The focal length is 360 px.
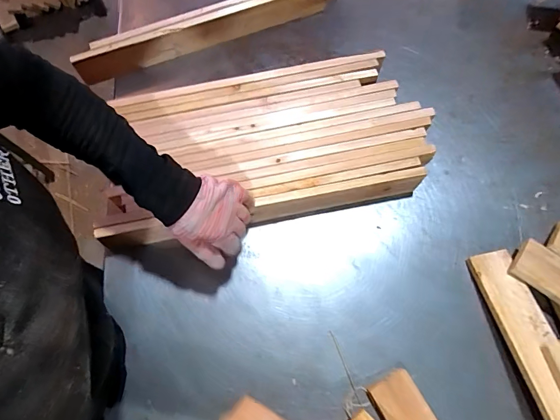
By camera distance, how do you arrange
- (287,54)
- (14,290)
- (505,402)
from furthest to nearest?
(287,54) > (505,402) > (14,290)

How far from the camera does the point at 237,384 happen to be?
510 millimetres

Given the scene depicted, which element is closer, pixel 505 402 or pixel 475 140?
pixel 505 402

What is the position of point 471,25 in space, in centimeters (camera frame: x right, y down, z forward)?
(36.9, -35.6, 71.4)

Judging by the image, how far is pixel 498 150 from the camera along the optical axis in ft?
2.08

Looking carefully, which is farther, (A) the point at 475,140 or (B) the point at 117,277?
(A) the point at 475,140

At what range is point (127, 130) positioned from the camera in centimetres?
40.4

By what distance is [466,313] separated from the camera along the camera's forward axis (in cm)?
54.4

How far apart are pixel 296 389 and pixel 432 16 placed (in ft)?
2.37

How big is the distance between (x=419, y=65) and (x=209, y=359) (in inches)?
25.03

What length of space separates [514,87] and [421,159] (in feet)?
0.84

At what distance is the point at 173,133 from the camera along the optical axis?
1.882 ft

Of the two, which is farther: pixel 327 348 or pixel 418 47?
pixel 418 47

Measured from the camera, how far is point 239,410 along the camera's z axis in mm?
451

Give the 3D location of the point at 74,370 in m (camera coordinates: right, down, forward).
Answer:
(-0.131, 0.102, 0.224)

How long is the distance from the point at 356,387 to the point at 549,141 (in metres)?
0.52

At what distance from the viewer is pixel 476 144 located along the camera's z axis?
0.64 metres

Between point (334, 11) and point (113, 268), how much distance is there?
24.88 inches

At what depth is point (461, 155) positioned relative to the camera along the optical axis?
24.89 inches

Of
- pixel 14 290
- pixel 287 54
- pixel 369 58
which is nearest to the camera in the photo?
pixel 14 290

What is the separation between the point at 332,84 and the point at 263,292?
358 millimetres

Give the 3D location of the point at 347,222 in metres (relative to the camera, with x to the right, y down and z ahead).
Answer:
(0.110, 0.021, 0.596)

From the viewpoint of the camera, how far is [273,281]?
561mm
